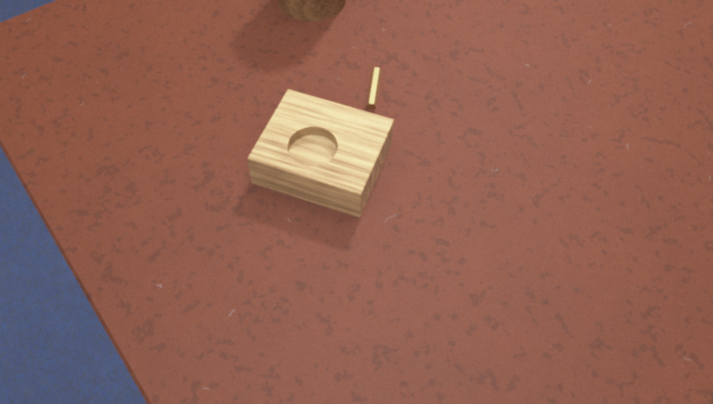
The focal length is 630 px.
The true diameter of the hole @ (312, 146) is 30 mm.
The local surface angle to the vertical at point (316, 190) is 0 degrees.
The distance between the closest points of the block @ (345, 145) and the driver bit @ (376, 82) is 22 mm.
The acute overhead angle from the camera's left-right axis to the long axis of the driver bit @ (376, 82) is 83 degrees.
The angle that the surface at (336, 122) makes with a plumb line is 90 degrees.
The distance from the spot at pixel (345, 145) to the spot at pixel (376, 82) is 75 mm.
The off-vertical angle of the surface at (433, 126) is 90 degrees.
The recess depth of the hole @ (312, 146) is 8 mm.
